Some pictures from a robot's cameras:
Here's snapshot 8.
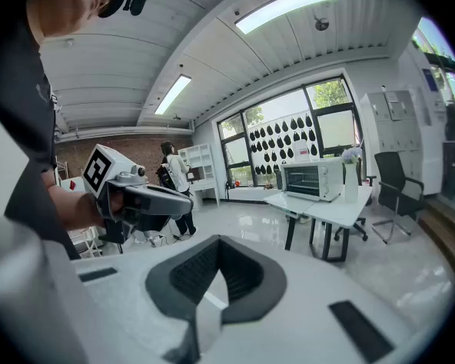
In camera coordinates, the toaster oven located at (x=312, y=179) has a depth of 74 centimetres.
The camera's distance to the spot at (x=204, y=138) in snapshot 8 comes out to 379 centimetres.
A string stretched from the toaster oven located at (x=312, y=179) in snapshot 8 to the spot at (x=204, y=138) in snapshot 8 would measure 368 centimetres.
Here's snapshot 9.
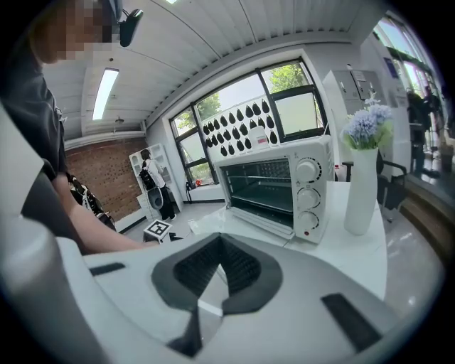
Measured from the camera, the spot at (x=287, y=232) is 28 centimetres away.
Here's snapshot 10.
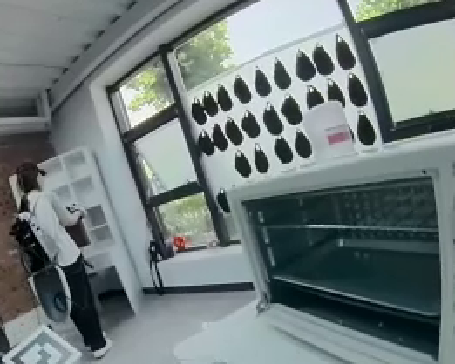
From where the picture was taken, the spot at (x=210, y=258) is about 260 centimetres away.
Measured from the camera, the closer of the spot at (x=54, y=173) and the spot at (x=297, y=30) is the spot at (x=297, y=30).
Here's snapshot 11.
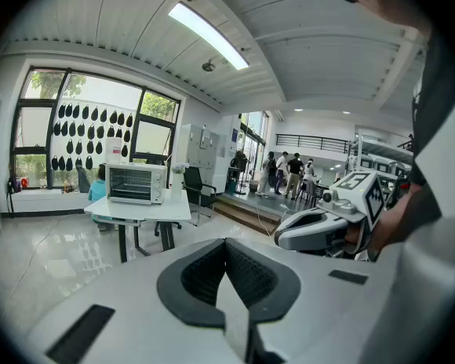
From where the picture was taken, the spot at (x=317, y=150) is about 422 centimetres away.
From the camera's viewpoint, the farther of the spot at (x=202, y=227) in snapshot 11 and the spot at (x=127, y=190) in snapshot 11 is the spot at (x=202, y=227) in snapshot 11.
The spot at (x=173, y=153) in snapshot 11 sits 271 centimetres from the camera.
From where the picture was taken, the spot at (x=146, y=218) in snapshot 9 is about 271 centimetres away.
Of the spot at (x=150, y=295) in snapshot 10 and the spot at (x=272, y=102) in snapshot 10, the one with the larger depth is the spot at (x=150, y=295) in snapshot 10.
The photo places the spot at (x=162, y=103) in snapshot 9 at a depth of 232 centimetres.
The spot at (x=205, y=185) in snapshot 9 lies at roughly 308 centimetres from the camera.
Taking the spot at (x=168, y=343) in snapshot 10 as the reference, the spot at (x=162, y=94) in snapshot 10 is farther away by 111 centimetres.
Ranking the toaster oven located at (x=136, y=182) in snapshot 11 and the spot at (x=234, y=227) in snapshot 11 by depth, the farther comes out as the spot at (x=234, y=227) in snapshot 11.
